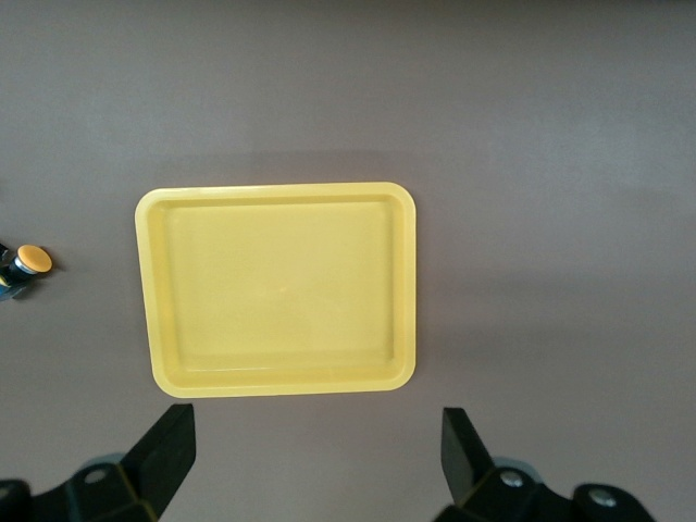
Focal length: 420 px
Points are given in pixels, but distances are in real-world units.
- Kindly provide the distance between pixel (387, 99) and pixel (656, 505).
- 69.5 centimetres
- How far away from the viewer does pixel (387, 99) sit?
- 50.7 centimetres
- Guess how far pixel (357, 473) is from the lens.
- 59.2 centimetres
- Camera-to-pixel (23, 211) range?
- 51.6 centimetres
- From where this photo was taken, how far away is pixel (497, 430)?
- 58.6 centimetres
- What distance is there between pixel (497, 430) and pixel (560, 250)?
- 26.2 centimetres
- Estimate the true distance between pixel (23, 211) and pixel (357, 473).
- 55.5 centimetres
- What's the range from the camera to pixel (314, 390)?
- 55.0 centimetres
